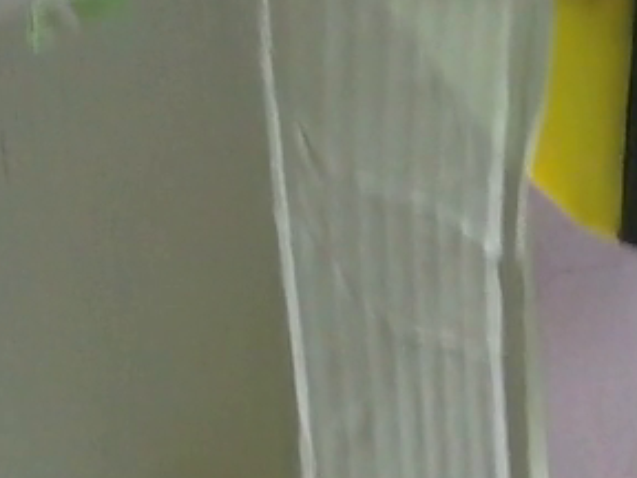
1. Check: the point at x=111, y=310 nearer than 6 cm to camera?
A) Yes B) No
B
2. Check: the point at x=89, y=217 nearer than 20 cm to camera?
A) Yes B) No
A
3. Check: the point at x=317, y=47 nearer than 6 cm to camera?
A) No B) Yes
A
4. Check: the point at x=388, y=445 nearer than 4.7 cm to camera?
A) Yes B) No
B
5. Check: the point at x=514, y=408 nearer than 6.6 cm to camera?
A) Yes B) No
B
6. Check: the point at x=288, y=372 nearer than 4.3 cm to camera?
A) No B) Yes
A
